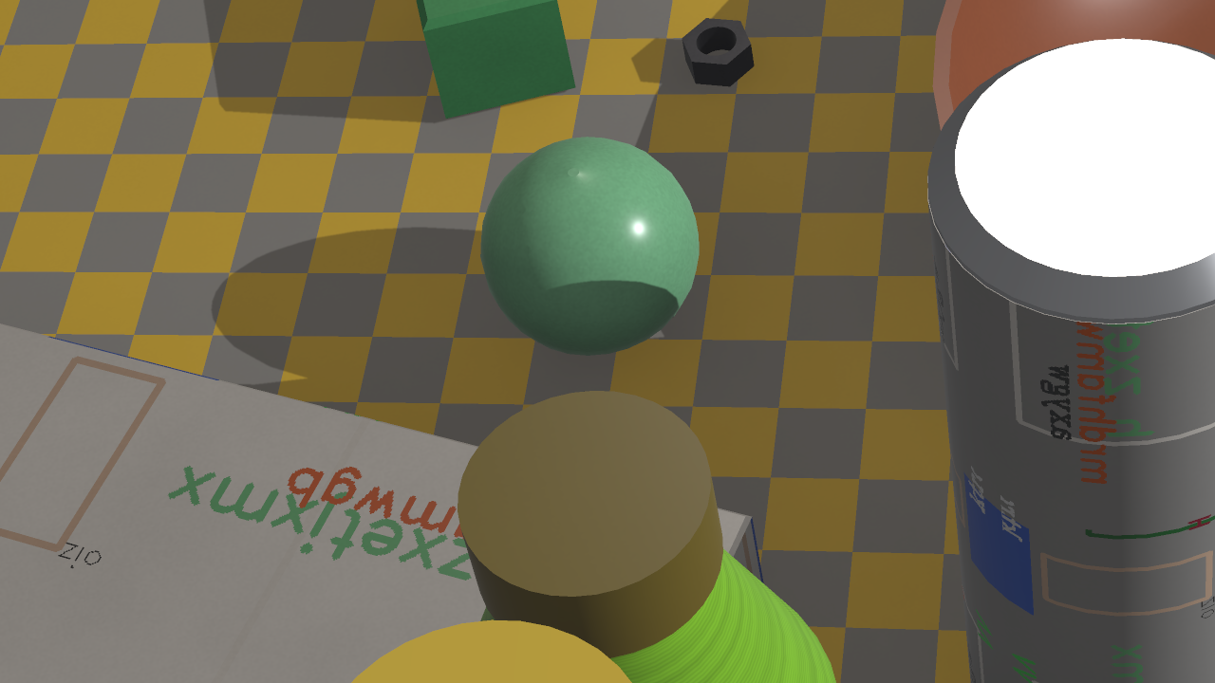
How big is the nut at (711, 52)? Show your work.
Actual size ≈ 1.4 cm
Edge pixels: (686, 57), (751, 46)
Apparent size = √((751 − 686)² + (57 − 46)²) = 66 px
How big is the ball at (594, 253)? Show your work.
Actual size ≈ 4.1 cm
Edge pixels: (529, 155), (650, 336)
Apparent size = √((650 − 529)² + (336 − 155)²) = 218 px
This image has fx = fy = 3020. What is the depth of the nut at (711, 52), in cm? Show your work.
Depth = focal length × actual size ÷ apparent size = 3020 × 1.4 ÷ 66 = 64.1 cm
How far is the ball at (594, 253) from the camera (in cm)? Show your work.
Depth = focal length × actual size ÷ apparent size = 3020 × 4.1 ÷ 218 = 56.8 cm
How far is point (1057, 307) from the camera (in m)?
0.407
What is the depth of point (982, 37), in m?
0.583
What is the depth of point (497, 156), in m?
0.622
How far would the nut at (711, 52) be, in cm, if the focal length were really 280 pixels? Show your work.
Depth = focal length × actual size ÷ apparent size = 280 × 1.4 ÷ 66 = 5.9 cm
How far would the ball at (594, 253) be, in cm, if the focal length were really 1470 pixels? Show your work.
Depth = focal length × actual size ÷ apparent size = 1470 × 4.1 ÷ 218 = 27.6 cm
